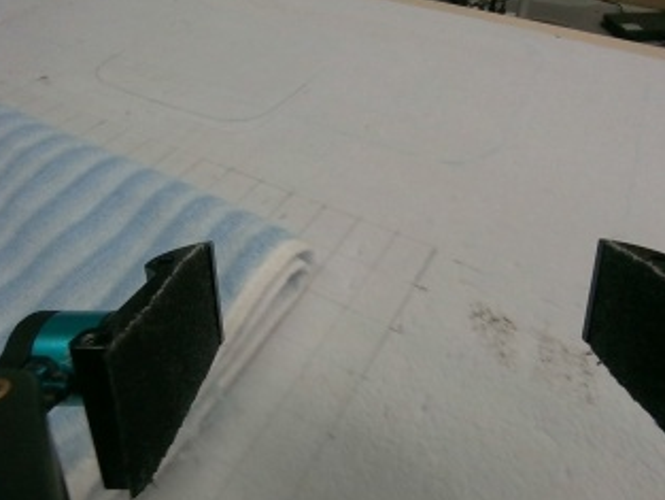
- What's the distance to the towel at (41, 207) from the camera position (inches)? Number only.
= 9.2
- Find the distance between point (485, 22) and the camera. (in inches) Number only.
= 14.8
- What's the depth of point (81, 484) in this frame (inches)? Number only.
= 5.0
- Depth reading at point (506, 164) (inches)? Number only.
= 9.8
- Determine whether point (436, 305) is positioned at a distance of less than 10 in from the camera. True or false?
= True
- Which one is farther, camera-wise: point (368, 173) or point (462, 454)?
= point (368, 173)
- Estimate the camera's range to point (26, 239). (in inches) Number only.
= 8.6
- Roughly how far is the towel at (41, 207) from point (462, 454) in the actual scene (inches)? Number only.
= 8.8
